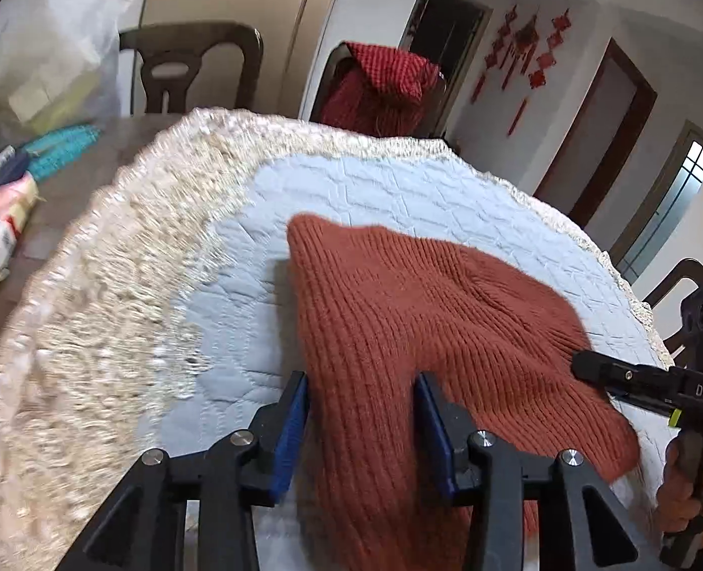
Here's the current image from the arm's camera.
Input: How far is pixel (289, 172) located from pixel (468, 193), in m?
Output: 0.246
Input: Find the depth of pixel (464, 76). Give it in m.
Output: 2.621
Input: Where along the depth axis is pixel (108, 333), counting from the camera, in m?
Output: 0.128
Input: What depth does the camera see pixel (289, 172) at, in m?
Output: 0.294
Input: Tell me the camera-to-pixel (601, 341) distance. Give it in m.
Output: 0.251
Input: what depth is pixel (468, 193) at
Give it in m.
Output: 0.394
